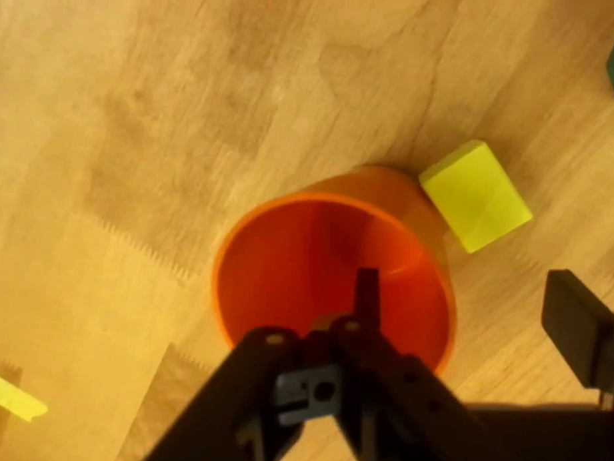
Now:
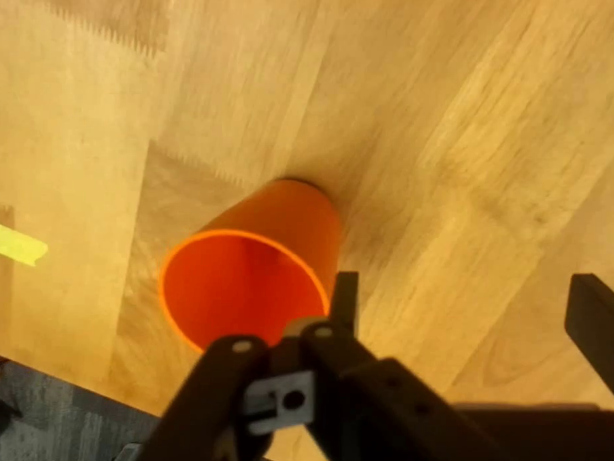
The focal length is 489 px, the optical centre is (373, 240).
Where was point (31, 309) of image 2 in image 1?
[18, 458]
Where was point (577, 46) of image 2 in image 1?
hidden
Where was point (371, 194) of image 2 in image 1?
hidden
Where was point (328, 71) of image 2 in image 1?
hidden
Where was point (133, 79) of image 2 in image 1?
[164, 290]
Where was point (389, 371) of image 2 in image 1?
on the gripper
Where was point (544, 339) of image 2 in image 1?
out of view
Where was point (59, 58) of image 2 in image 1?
[96, 259]
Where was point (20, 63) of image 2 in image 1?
[58, 255]
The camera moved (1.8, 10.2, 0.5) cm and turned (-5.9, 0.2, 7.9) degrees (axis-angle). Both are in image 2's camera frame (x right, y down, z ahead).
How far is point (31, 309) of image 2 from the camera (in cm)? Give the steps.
In image 1: (18, 458)
Lens distortion: small
Corrected for the turn = (18, 458) rotated by (5.9, -0.2, -7.9) degrees = (60, 445)
Shift in y = 445 − 309 = 136 px
Pixels from centre = 445 − 240 = 205 px
Depth = (focal length × move down − pixels from centre × move ahead) / shift = (489 × 10.2 − 205 × 0.5) / 136 = (4987.8 − 102.5) / 136 = 4885.3 / 136 = 35.9 cm
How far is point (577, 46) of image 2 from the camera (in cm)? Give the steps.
In image 1: hidden, so can't triangulate
Depth ≈ 22.4 cm
